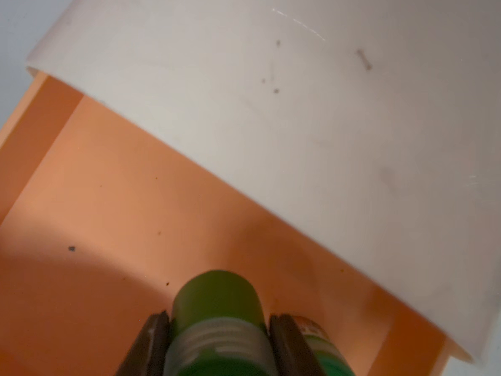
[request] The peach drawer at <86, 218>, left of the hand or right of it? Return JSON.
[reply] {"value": "left"}
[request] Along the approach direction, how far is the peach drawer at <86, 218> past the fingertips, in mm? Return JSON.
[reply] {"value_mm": 48}
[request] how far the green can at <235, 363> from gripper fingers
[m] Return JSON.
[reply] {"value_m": 0.033}
